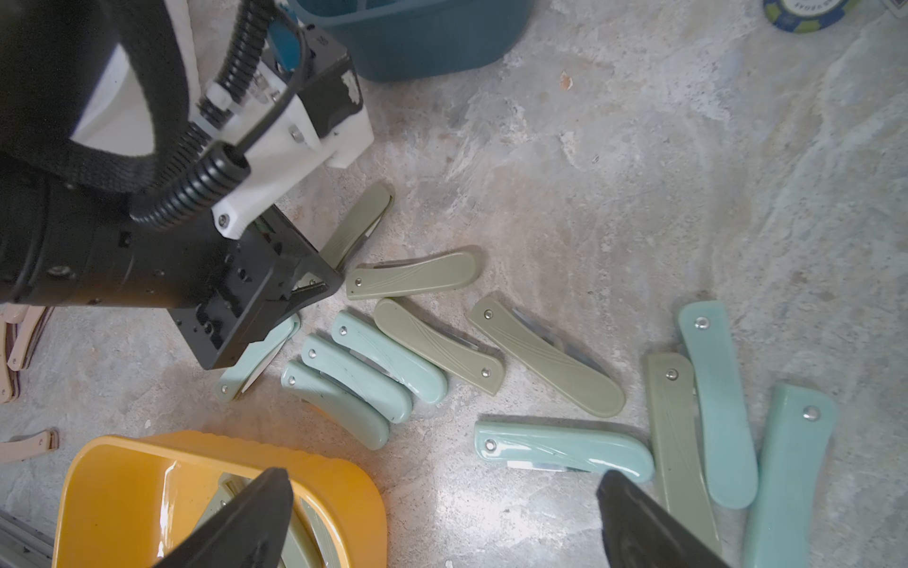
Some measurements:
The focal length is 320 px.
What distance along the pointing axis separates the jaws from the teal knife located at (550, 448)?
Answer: 6.7 centimeters ahead.
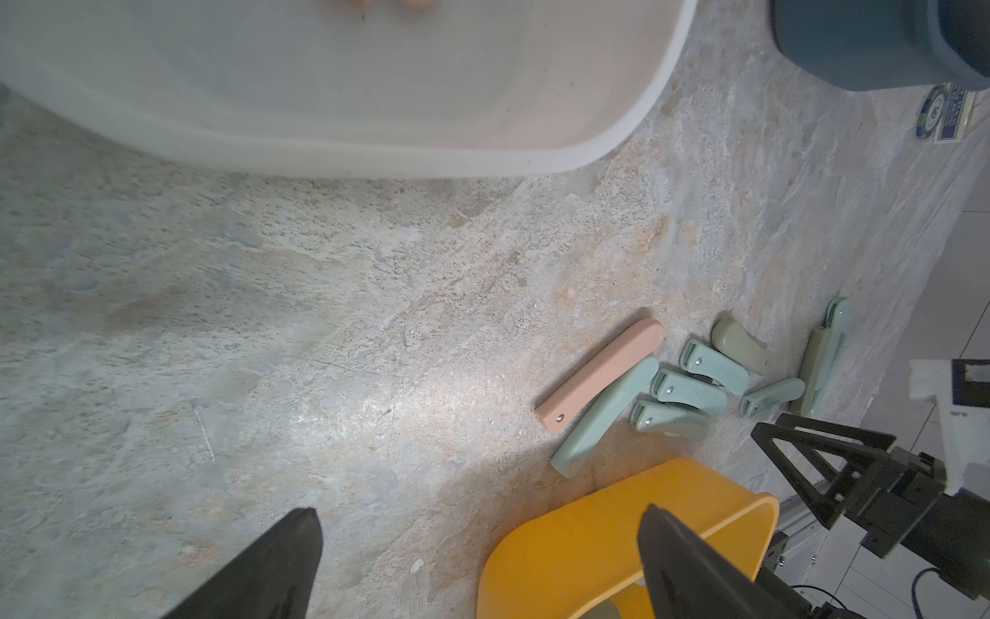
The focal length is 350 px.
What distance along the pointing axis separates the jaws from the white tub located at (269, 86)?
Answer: 6.1 centimeters ahead.
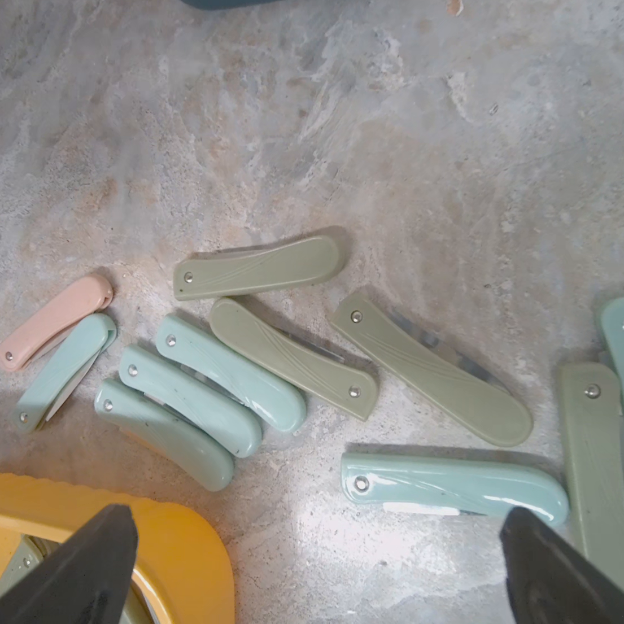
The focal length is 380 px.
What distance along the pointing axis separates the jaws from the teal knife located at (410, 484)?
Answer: 6.0 centimeters ahead.
